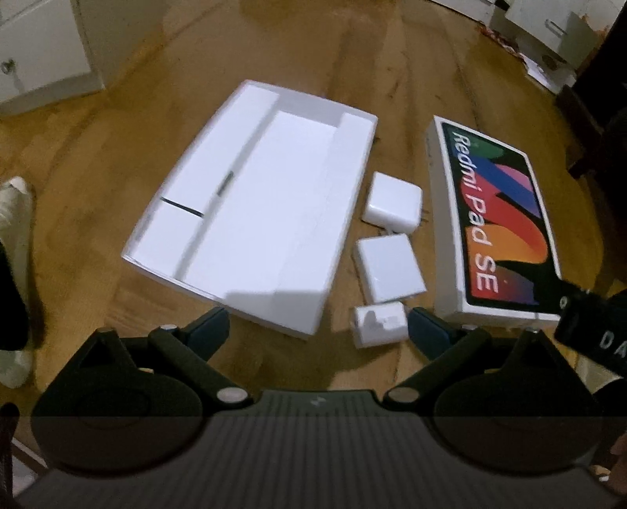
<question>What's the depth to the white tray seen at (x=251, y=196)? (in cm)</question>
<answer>28.9</answer>
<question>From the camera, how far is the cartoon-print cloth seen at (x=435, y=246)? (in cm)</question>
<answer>not found</answer>
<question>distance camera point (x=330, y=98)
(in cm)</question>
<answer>38.0</answer>
